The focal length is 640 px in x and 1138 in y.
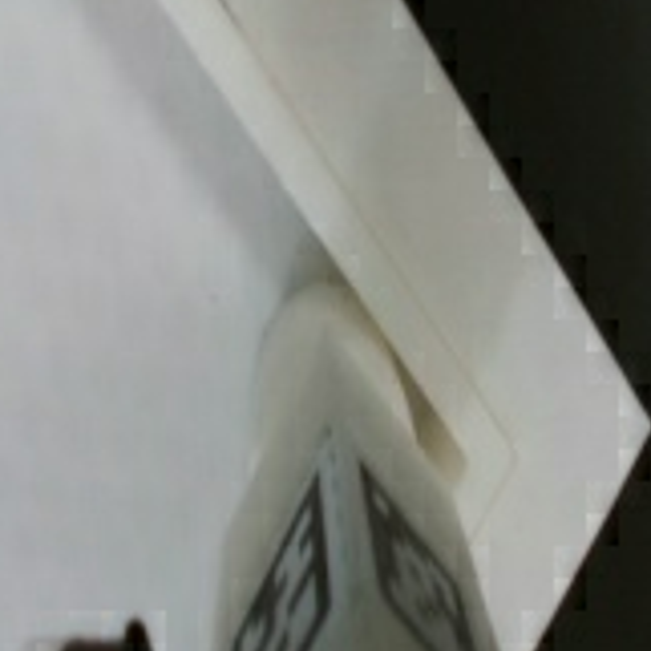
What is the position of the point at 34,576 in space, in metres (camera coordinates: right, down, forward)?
(-0.067, 0.032, 0.151)

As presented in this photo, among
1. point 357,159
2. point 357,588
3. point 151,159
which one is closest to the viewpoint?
point 357,588

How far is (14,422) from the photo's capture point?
0.477 ft

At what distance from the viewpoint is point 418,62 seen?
0.111 meters

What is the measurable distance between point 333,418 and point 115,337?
6.6 cm

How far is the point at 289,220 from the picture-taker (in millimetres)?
141

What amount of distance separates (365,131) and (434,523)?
0.041 meters

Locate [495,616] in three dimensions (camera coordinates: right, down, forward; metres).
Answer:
(0.035, 0.034, 0.129)

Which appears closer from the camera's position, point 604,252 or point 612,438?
point 612,438

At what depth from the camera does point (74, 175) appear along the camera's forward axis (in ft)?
0.451

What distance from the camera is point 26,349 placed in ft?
0.469

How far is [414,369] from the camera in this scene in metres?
0.120

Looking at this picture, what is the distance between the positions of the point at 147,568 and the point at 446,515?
3.09 inches

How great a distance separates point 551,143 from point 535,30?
15 mm

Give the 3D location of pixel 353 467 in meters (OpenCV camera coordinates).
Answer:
(0.004, 0.011, 0.089)

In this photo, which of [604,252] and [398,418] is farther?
[604,252]

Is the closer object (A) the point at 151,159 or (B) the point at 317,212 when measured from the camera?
(B) the point at 317,212

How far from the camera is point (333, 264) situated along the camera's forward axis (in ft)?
0.468

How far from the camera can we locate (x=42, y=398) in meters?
0.145

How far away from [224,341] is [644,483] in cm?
10.6

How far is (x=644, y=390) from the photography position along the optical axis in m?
0.153

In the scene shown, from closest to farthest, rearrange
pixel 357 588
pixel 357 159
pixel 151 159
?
pixel 357 588 → pixel 357 159 → pixel 151 159

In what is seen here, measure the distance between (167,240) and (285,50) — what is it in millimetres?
44
